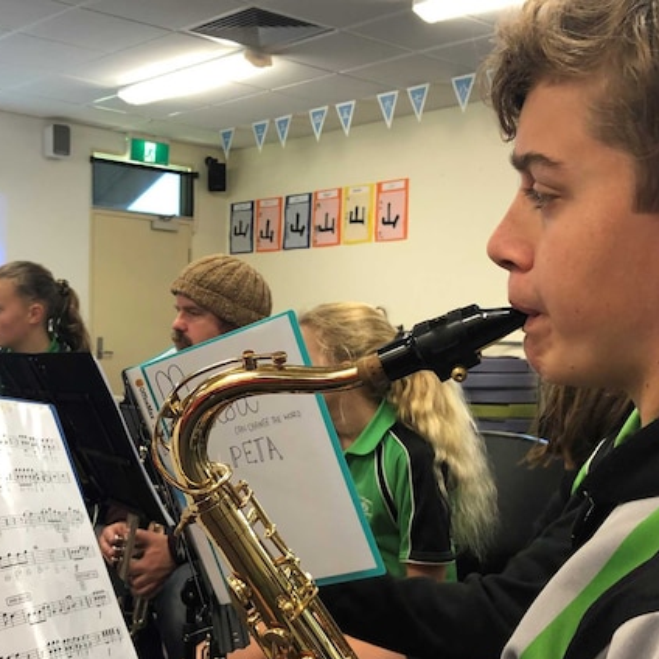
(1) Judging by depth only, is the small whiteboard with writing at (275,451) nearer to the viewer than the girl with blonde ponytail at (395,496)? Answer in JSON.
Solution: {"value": true}
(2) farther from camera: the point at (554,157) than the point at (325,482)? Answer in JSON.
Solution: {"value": false}
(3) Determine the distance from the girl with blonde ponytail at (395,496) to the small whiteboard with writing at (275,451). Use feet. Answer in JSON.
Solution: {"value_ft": 1.4}
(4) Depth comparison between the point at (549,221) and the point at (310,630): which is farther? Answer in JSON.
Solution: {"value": "point at (310,630)"}
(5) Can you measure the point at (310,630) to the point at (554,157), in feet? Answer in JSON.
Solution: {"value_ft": 2.4}
